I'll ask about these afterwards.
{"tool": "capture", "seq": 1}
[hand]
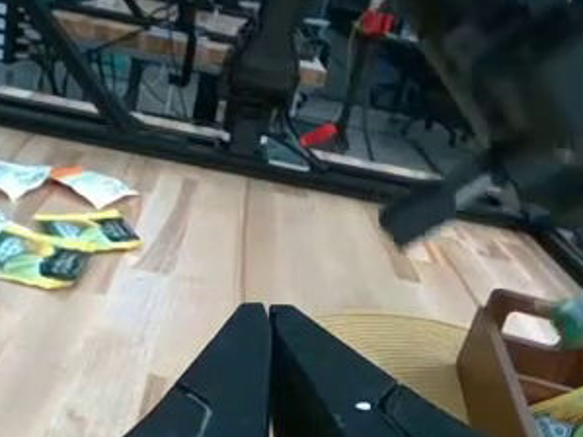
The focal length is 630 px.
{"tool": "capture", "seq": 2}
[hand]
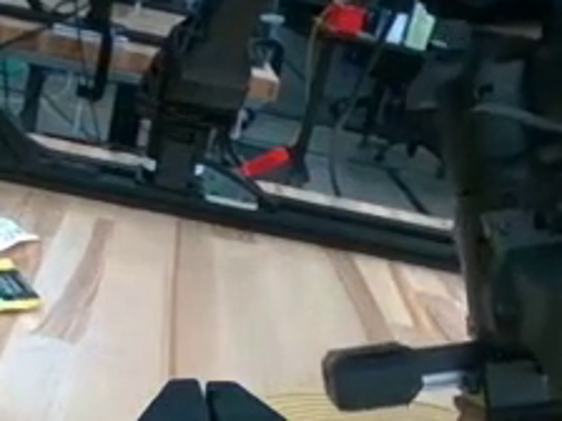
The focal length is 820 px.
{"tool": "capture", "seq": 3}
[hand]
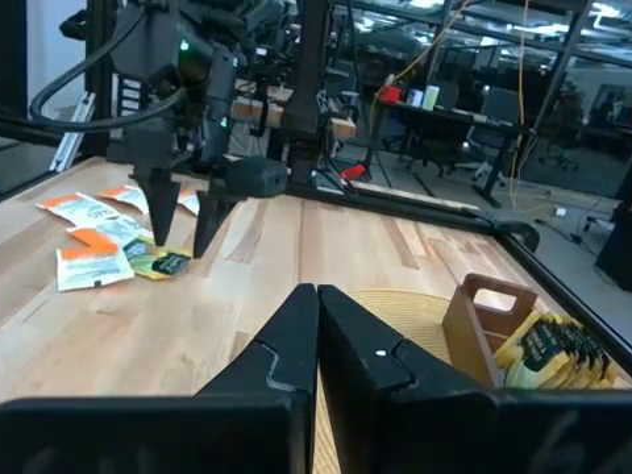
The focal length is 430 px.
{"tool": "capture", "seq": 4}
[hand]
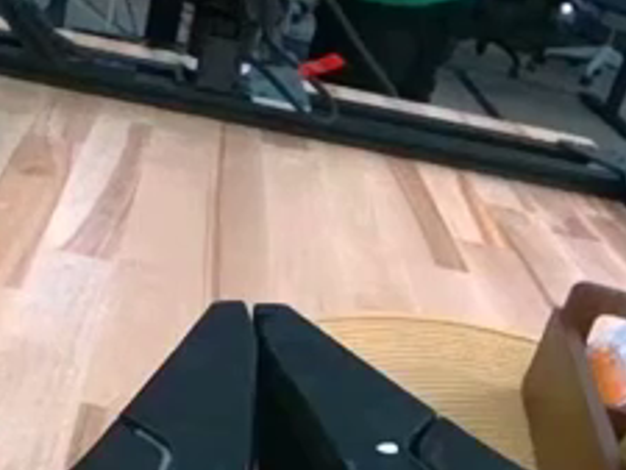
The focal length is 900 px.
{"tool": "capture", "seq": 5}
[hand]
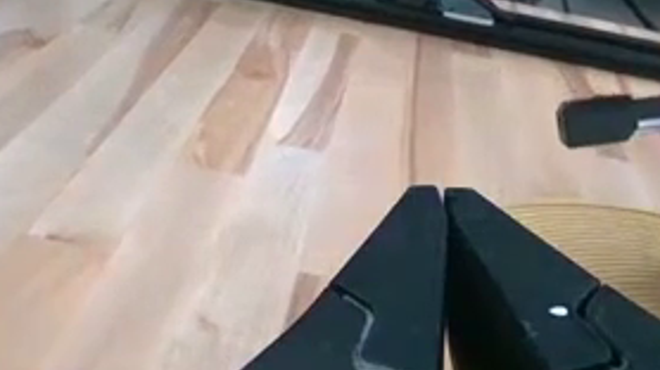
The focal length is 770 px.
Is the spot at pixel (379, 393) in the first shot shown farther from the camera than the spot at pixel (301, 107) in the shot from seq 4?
No
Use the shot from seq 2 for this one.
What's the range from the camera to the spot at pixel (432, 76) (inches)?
Roughly 15.0 inches
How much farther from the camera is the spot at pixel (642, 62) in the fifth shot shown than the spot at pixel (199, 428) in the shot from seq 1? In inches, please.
24.8 inches
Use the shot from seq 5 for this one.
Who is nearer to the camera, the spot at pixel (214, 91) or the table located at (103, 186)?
The table located at (103, 186)
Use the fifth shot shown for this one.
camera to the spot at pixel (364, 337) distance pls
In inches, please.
Roughly 2.6 inches
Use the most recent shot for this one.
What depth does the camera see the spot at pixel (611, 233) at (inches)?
Roughly 17.8 inches
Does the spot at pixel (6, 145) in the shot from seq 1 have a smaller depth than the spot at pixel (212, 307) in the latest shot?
No
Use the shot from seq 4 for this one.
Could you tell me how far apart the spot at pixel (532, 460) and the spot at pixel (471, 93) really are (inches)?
Roughly 126.5 inches
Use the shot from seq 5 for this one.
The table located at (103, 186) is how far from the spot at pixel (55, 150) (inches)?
Roughly 1.7 inches
